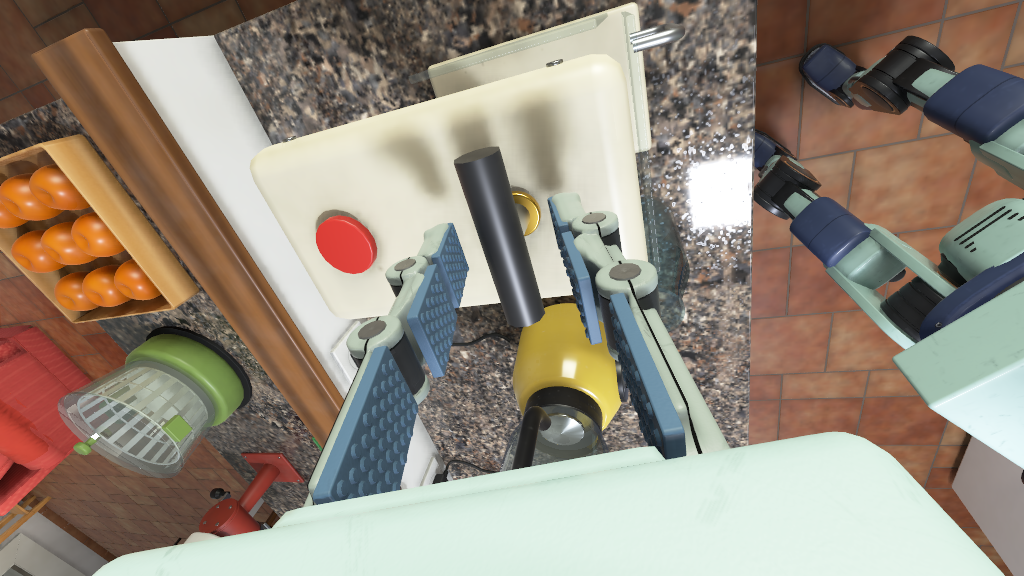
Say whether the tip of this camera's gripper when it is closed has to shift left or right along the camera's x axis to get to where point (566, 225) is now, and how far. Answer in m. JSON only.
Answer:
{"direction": "right", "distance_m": 0.022}

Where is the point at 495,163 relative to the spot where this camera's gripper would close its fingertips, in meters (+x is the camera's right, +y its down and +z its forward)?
(-0.004, -0.035, -0.006)

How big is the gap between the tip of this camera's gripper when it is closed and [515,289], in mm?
24

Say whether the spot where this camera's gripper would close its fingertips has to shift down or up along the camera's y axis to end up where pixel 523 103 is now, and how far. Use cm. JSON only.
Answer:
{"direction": "up", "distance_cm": 6.9}

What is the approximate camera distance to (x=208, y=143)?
514 mm

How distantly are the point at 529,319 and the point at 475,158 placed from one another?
0.252 ft

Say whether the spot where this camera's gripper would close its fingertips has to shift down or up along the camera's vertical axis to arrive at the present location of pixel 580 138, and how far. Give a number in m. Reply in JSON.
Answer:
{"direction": "up", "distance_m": 0.054}

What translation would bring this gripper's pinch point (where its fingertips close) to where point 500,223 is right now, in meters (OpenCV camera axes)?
(-0.003, -0.013, 0.004)

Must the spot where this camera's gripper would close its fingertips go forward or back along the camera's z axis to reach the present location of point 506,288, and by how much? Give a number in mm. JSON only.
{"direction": "forward", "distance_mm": 20}

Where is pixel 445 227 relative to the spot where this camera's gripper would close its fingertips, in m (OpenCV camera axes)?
(-0.026, -0.012, 0.009)

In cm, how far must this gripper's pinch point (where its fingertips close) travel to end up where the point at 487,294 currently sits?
8.2

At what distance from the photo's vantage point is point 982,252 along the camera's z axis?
533 millimetres

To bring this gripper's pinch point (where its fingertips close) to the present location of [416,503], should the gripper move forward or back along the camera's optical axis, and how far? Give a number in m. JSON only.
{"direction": "back", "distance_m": 0.120}

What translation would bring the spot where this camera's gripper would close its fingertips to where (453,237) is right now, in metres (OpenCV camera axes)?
(-0.023, -0.009, 0.012)

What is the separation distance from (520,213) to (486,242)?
30 millimetres

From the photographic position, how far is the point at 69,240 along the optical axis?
2.349ft

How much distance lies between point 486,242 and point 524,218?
1.20 inches

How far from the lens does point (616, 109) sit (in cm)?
18.4

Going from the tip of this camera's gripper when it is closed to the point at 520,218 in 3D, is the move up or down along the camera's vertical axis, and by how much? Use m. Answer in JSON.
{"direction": "up", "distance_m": 0.019}

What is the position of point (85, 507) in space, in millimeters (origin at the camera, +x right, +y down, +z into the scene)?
(-4472, 2302, 4416)
